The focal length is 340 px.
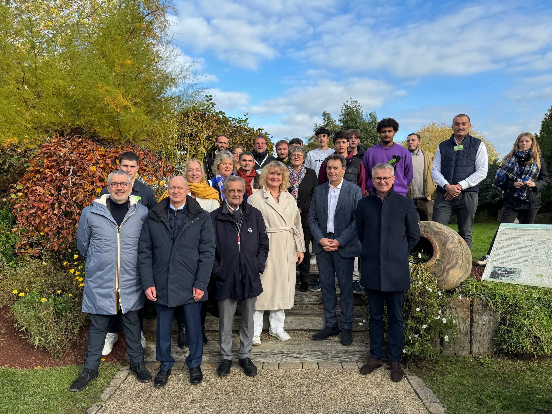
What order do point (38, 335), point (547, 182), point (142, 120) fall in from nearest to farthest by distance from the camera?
point (38, 335), point (547, 182), point (142, 120)

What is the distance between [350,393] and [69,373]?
2902 mm

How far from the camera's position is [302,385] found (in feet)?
11.3

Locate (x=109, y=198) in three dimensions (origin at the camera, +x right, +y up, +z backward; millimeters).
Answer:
(-1698, 84, -3512)

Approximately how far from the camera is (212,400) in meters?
3.17

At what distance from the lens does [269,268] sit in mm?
4020

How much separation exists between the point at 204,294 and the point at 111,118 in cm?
579

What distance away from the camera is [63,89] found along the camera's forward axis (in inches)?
291

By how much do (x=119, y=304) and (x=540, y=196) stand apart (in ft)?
18.9

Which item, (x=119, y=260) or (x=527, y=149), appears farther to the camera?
(x=527, y=149)

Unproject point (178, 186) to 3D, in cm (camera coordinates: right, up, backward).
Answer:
(-96, 20, -338)

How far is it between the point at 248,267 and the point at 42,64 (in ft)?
24.4

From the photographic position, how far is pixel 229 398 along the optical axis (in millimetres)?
3193

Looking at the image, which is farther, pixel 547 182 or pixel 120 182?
pixel 547 182

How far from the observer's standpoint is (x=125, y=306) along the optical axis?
11.3 ft

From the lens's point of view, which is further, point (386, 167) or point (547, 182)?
point (547, 182)

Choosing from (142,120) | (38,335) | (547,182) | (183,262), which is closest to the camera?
(183,262)

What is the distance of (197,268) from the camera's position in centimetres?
343

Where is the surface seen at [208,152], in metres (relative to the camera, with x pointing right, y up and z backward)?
(-1.39, 1.13, -7.05)

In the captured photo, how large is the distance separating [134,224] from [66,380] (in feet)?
5.63

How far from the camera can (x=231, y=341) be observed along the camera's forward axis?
374cm

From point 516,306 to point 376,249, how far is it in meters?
1.93

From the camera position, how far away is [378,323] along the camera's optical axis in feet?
11.8
